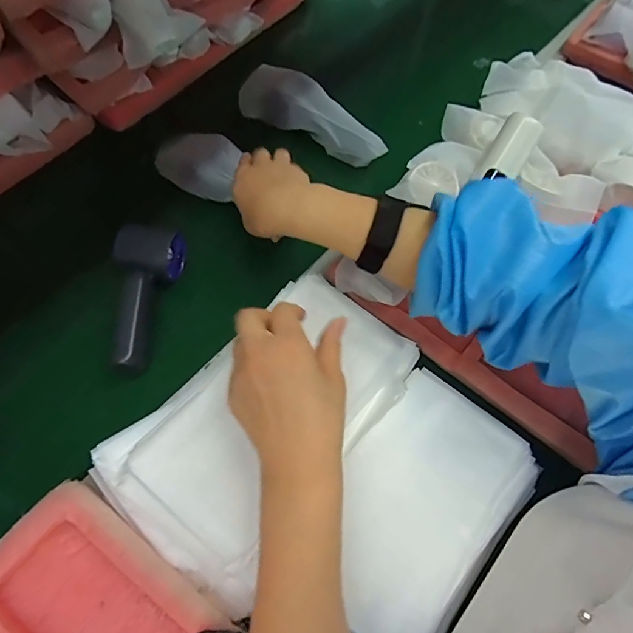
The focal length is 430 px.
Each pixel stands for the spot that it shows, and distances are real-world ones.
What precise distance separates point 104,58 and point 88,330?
32.1 cm

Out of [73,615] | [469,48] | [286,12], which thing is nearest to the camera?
[73,615]

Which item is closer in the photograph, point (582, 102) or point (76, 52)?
point (76, 52)

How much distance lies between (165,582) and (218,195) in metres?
0.379

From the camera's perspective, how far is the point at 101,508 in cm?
34.1

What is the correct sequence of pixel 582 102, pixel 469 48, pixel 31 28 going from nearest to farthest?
pixel 31 28 < pixel 582 102 < pixel 469 48

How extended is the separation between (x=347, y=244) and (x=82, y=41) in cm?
36.5

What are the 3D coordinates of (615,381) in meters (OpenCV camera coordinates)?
(0.181, 0.039, 0.262)

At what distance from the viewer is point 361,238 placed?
37.1 cm

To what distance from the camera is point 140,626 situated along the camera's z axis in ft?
1.024

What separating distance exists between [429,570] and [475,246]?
245mm

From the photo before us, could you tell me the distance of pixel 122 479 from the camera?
0.337 metres

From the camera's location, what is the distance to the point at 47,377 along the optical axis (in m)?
0.504

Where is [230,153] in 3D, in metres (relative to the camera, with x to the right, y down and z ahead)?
(-0.099, -0.188, 0.500)

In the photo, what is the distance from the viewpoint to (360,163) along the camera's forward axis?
55.4cm

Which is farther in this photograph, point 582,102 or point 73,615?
point 582,102

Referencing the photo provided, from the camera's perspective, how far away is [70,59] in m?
0.464

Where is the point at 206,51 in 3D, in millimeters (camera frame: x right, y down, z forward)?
(-154, -371, 606)

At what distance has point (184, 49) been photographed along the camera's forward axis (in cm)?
60.2

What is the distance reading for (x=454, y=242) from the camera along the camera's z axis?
31.7 centimetres

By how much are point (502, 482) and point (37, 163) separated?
610mm

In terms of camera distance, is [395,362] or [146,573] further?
[395,362]

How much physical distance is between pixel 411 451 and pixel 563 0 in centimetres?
97.0
